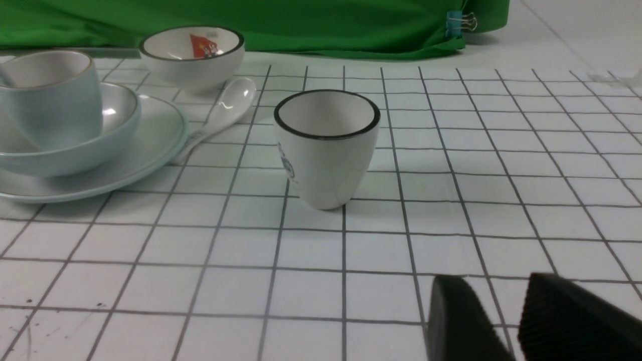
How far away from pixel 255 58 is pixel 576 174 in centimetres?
40.5

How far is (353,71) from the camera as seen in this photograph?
57.1 centimetres

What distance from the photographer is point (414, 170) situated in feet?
1.319

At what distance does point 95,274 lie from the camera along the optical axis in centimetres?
30.2

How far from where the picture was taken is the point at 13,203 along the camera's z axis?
359 millimetres

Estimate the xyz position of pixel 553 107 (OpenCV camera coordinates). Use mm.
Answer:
(243, -89, 498)

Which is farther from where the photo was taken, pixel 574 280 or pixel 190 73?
pixel 190 73

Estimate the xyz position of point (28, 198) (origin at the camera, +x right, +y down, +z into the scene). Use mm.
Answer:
(-222, 7, 336)

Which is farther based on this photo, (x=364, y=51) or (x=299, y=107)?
(x=364, y=51)

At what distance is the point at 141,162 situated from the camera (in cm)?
39.0

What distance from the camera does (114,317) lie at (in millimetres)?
276

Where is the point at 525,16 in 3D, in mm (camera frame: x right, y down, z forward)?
(322, -284, 754)

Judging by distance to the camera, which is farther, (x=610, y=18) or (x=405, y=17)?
(x=610, y=18)

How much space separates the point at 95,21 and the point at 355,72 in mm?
354

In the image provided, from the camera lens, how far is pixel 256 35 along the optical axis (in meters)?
0.615

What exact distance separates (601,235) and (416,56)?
1.143 ft

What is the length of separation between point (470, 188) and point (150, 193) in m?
0.264

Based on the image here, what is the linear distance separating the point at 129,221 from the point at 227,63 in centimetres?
21.3

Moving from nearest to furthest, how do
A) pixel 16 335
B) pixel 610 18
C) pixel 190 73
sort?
1. pixel 16 335
2. pixel 190 73
3. pixel 610 18

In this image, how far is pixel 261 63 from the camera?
0.588m

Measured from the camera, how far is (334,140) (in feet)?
0.979

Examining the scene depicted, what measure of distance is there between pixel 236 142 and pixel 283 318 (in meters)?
0.210

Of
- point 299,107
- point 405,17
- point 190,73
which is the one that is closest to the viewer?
point 299,107
